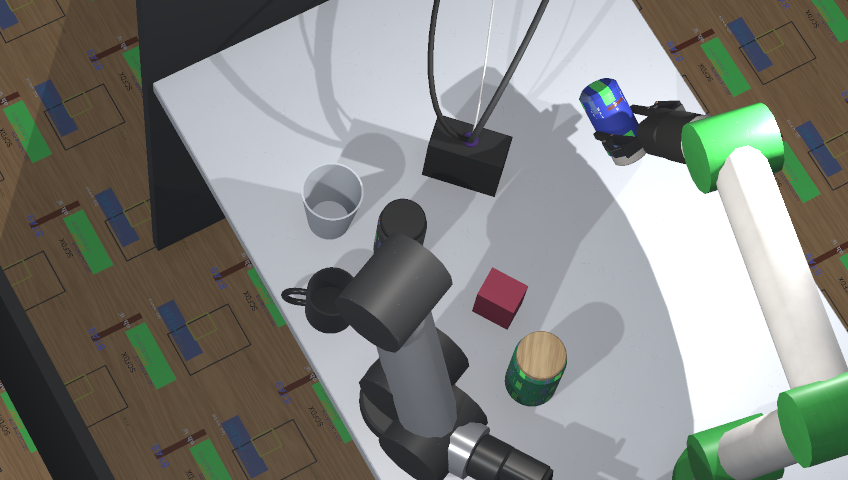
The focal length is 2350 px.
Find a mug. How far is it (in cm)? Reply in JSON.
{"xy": [322, 299], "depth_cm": 351.5}
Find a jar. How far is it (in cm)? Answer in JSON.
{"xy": [536, 368], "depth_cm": 336.6}
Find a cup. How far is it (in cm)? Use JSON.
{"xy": [331, 199], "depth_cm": 356.8}
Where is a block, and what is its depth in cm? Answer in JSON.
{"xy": [499, 298], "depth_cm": 346.1}
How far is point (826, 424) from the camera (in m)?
2.834
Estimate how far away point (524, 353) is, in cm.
337.2
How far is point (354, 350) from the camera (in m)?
3.495
